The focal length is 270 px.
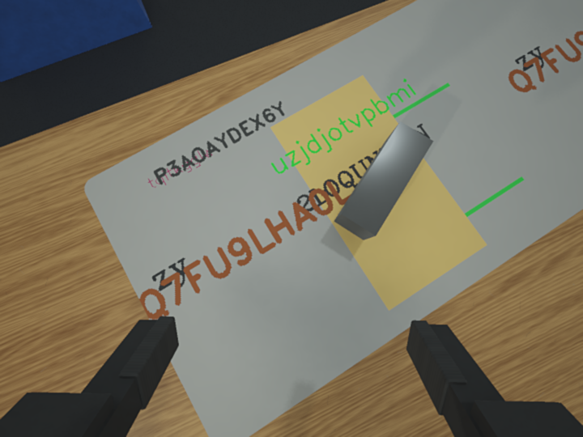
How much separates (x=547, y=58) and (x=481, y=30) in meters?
0.070

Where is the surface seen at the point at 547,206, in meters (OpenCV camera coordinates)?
(0.229, -0.010, 0.244)

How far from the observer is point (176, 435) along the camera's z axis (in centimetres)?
21.2

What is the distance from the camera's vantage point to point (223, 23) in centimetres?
135.1

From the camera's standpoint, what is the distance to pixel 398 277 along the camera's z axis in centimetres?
23.3

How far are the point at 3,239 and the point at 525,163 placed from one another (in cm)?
46.9

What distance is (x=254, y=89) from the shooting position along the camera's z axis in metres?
0.262

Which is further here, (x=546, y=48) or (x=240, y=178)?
(x=546, y=48)

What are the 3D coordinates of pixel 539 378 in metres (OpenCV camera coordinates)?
(0.200, 0.129, 0.221)

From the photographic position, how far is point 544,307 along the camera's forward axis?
0.230m

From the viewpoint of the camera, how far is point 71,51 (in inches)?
50.71

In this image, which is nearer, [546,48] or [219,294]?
[219,294]

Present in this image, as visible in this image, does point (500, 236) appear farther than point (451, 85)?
No

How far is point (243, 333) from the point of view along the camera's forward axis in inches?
8.85

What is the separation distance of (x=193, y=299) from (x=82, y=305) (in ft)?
0.302

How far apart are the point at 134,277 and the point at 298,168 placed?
0.558ft

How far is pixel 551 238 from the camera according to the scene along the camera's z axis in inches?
9.45
